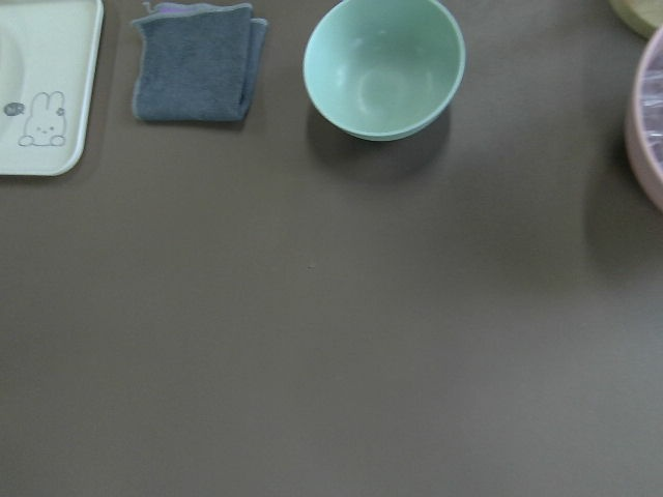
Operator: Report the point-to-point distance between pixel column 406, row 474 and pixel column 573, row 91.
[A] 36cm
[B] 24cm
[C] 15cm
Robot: A
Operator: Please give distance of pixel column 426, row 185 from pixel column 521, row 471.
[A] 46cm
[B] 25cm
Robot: B
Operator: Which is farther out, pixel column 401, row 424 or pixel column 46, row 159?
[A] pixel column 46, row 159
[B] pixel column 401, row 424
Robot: A
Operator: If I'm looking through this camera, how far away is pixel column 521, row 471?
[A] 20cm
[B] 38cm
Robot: B
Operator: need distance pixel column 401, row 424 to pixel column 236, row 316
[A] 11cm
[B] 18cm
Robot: B
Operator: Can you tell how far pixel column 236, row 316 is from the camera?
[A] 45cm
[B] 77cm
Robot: A
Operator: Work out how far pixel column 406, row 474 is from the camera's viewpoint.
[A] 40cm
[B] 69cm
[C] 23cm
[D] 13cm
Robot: A
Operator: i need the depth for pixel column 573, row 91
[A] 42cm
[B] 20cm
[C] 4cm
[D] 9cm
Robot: A
